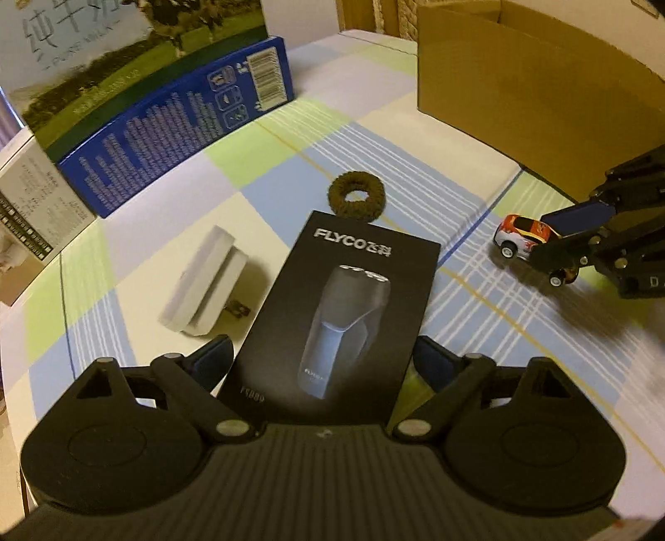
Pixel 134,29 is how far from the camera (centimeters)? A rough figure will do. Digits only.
18
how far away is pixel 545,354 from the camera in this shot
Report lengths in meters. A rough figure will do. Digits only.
0.16
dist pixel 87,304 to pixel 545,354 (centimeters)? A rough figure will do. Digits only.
37
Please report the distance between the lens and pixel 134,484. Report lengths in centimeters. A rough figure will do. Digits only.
4
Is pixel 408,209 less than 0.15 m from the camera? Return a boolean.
False
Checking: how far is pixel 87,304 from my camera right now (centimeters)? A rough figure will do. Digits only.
23
